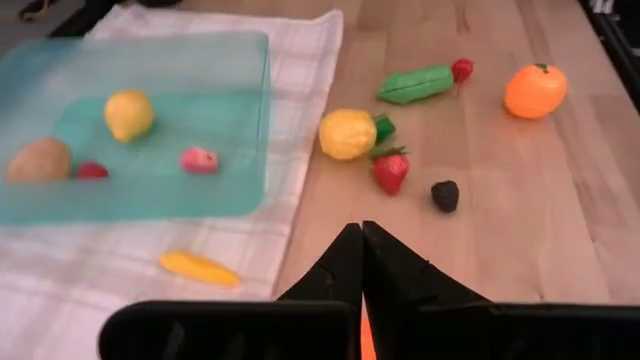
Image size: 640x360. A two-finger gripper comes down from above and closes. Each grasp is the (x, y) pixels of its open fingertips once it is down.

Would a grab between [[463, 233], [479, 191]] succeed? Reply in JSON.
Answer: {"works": false, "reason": "misses"}

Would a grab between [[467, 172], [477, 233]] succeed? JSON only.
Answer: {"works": false, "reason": "misses"}

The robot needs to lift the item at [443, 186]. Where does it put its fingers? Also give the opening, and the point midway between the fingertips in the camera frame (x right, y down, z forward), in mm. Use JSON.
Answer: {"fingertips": [[418, 186], [469, 212]], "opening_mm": 47, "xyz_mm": [105, 14, 281]}

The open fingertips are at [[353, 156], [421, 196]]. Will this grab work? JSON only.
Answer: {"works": false, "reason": "blocked"}

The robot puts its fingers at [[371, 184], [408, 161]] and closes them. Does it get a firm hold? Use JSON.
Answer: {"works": true}

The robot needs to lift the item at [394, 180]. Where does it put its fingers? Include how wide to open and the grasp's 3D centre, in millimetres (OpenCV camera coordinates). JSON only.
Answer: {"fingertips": [[360, 190], [411, 150]], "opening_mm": 69, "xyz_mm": [58, -12, 297]}

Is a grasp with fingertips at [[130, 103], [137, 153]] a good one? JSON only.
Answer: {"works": true}

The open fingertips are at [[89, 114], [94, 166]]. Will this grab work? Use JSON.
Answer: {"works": false, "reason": "misses"}

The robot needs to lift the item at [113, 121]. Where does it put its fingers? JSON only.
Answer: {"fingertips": [[106, 146], [167, 109]]}

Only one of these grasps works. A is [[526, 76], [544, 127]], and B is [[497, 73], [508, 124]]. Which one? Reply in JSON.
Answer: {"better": "A", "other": "slips"}

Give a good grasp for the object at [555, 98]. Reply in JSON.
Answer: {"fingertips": [[496, 85], [565, 114]]}

